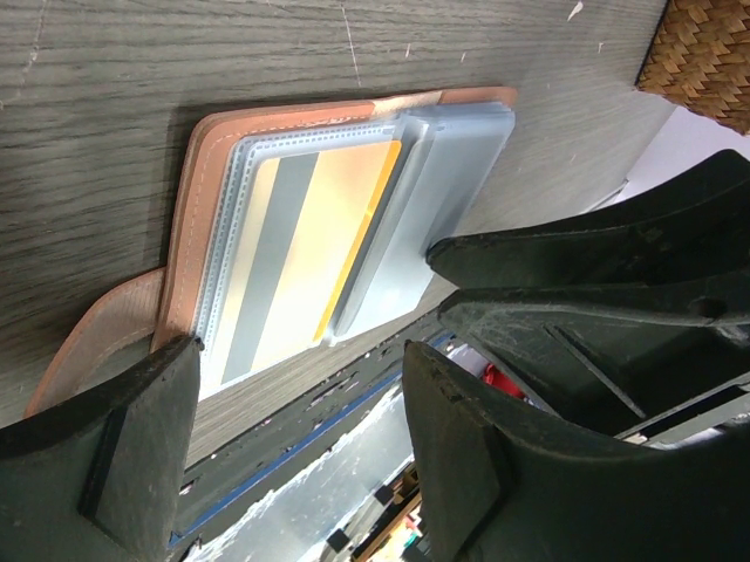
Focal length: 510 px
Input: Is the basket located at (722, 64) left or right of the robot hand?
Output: right
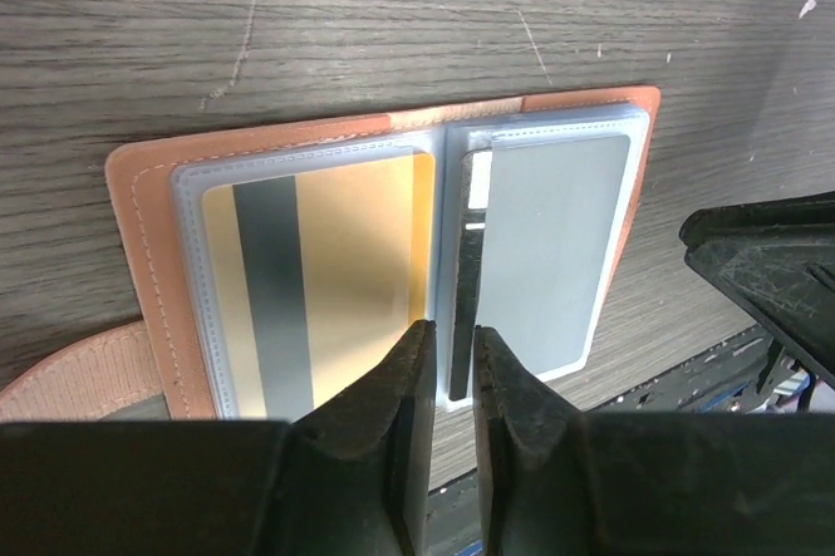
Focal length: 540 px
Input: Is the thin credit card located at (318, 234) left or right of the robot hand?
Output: left
